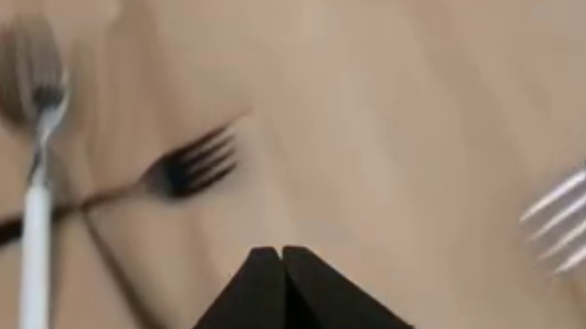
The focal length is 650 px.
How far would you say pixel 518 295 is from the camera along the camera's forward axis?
0.785 feet

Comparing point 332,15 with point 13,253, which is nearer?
point 332,15

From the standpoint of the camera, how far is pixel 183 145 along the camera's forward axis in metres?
0.29

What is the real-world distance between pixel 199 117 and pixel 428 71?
103 mm

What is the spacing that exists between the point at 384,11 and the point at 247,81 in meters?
0.07

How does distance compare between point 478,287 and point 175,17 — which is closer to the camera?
point 478,287

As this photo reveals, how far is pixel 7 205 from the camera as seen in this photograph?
0.34 m

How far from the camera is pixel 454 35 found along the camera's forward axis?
10.02 inches

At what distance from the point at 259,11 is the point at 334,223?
0.323 feet

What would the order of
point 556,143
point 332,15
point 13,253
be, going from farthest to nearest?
point 13,253 > point 332,15 > point 556,143

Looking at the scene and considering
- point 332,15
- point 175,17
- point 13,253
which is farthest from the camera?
point 13,253

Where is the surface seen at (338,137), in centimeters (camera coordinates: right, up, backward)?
(1.8, 1.1, -26.9)

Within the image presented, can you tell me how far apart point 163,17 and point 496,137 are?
0.16 metres

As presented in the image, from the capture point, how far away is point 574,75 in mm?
238

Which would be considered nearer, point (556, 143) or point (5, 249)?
point (556, 143)

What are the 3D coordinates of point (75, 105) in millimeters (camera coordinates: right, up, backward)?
(-111, 30, -324)

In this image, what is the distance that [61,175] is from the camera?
0.32 meters

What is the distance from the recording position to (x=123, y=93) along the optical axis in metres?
0.31

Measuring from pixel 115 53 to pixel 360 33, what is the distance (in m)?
0.12

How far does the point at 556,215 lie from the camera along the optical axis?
237 millimetres

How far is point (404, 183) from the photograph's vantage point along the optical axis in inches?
10.13

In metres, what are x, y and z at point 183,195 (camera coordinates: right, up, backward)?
(-0.050, -0.014, -0.292)

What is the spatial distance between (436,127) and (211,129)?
3.86 inches
